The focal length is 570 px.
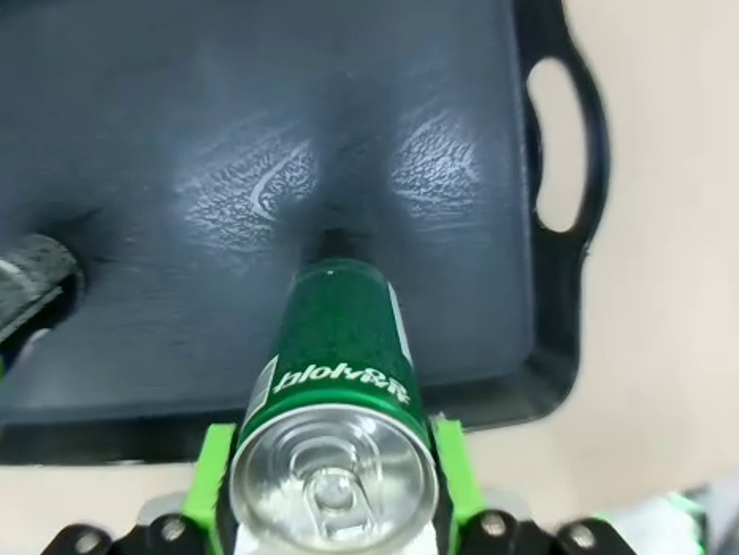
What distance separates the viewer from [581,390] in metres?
0.525

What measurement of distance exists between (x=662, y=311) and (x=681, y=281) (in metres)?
0.034

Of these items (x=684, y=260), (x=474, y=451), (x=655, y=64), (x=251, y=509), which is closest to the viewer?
(x=251, y=509)

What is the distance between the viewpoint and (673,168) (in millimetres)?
456

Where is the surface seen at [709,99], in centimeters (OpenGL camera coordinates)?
(30.4, 15.7, -43.5)

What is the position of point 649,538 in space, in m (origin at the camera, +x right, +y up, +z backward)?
(0.389, -0.359, -0.678)

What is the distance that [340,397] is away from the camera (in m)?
0.127

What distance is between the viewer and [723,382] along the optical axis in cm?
52.7

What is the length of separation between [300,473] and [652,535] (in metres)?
0.763

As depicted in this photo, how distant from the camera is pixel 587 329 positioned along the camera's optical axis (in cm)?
50.4

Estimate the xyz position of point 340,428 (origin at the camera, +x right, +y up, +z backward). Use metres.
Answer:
(-0.006, -0.033, -0.123)

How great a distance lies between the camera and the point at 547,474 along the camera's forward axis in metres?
0.558

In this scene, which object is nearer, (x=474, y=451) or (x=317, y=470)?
(x=317, y=470)

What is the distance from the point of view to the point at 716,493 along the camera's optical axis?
180.8 cm

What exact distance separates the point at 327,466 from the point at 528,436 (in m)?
0.465

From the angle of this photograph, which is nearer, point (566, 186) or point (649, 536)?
point (566, 186)

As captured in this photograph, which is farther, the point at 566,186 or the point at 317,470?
the point at 566,186

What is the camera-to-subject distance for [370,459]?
12.4 cm

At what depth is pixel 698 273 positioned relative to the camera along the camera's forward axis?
1.598ft

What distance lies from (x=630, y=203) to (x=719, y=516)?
6.780 ft

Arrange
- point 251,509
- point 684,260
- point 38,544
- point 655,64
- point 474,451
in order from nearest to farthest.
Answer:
point 251,509 < point 655,64 < point 684,260 < point 474,451 < point 38,544

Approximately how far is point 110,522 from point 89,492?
0.158 feet

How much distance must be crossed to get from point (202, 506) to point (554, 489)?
1.782ft
